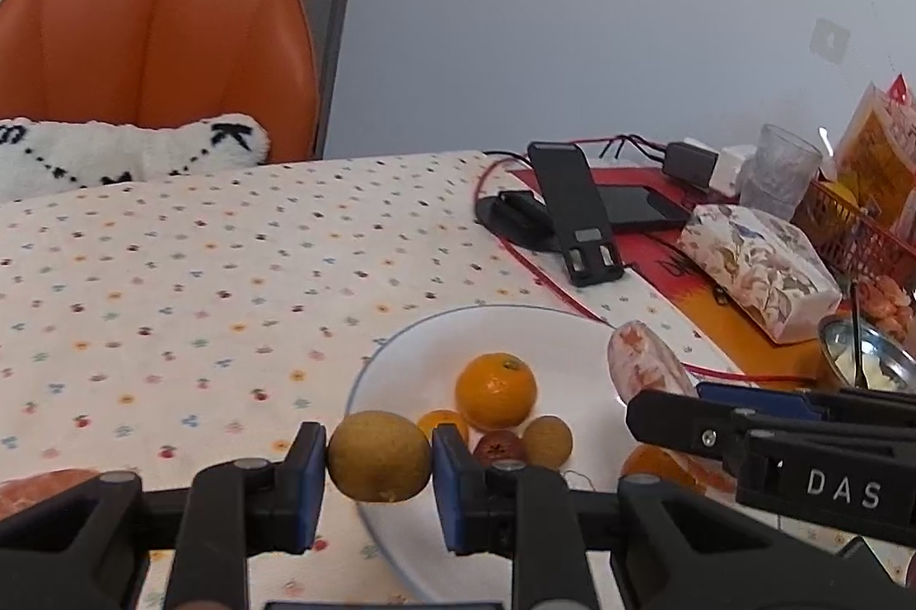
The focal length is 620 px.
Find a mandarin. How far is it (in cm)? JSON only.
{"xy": [494, 390], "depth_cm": 27.9}
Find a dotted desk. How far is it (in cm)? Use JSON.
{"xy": [60, 301], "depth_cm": 32.5}
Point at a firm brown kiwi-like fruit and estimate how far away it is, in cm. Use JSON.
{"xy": [378, 455], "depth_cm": 14.3}
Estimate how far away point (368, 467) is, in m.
0.143
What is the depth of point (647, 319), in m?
0.412
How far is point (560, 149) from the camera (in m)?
0.466
